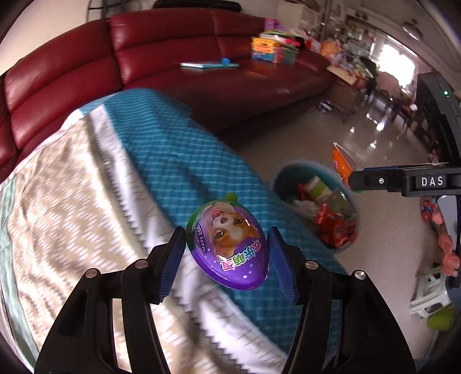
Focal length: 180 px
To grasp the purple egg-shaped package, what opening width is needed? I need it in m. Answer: Just about 0.047 meters.
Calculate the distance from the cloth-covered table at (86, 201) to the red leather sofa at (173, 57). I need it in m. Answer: Close to 0.991 meters.
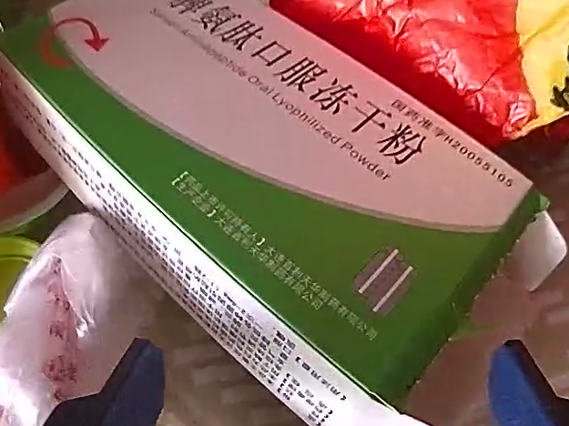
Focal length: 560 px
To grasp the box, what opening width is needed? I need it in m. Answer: Just about 0.078 meters.
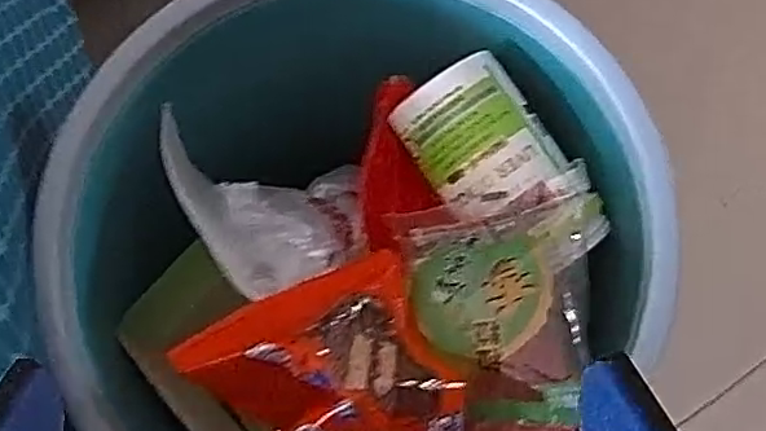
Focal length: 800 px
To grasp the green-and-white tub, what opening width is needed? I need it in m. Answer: Just about 0.048 meters.
